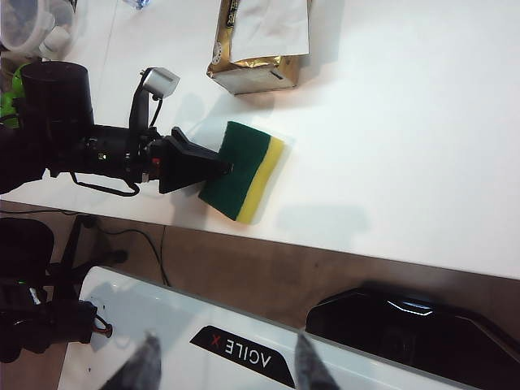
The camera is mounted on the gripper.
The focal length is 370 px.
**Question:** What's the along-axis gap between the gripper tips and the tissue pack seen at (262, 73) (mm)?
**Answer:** Around 351 mm

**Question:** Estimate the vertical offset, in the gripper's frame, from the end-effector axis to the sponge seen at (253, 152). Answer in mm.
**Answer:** 93 mm down

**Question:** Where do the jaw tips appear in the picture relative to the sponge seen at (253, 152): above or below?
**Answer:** Below

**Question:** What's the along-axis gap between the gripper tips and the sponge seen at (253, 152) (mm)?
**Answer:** Around 311 mm

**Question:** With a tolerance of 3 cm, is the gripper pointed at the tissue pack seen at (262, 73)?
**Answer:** Yes

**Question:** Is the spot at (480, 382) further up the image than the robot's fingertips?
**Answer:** No

